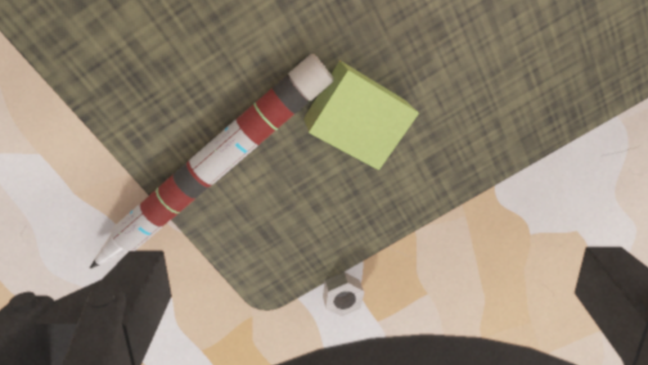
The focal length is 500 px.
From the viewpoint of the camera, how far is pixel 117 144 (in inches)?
8.47

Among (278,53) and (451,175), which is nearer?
(278,53)

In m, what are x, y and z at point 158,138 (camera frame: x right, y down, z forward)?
(-0.071, -0.019, 0.217)

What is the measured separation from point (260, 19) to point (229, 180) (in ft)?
0.241

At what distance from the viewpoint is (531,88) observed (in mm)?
237

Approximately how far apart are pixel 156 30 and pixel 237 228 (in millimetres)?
97

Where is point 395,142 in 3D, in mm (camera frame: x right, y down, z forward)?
(31, -18, 218)

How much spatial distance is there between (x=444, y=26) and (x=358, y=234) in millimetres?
108

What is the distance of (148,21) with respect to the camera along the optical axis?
0.195 metres

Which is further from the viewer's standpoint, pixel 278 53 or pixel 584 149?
pixel 584 149

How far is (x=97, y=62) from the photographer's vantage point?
199mm

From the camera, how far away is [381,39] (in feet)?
0.702

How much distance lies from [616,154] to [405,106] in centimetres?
13.1

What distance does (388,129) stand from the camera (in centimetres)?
21.5

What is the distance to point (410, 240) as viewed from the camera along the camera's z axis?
26.6 cm

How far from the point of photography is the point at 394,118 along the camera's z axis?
0.213 metres
